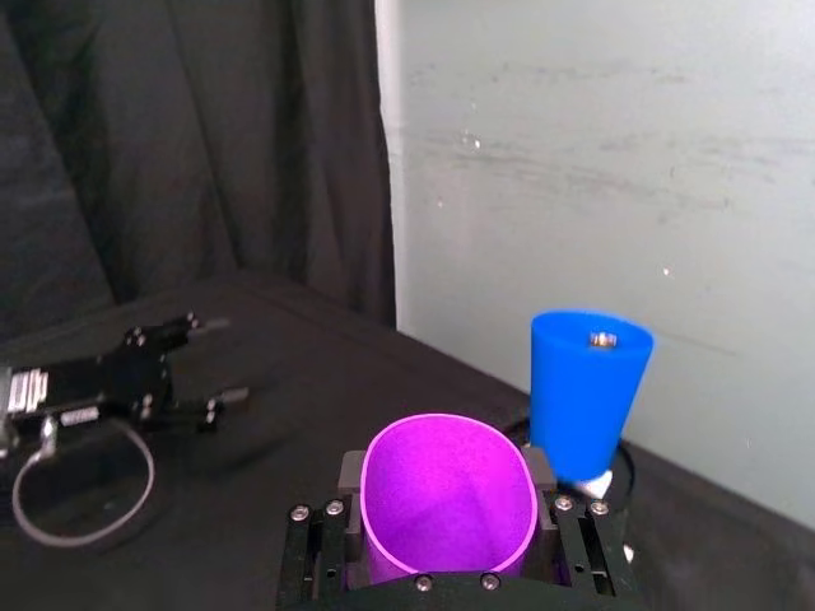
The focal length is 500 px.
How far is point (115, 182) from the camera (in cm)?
72.1
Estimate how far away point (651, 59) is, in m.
0.59
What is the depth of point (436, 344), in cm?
107.5
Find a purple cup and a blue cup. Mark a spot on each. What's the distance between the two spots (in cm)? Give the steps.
Purple cup: at (448, 489), depth: about 16.6 cm
Blue cup: at (590, 355), depth: about 23.7 cm
Difference across the image: about 8.2 cm
Depth difference = 23.7 - 16.6 = 7.1 cm
Total distance = sqrt(difference across the image^2 + depth difference^2) = sqrt(8.2^2 + 7.1^2) = 10.8 cm
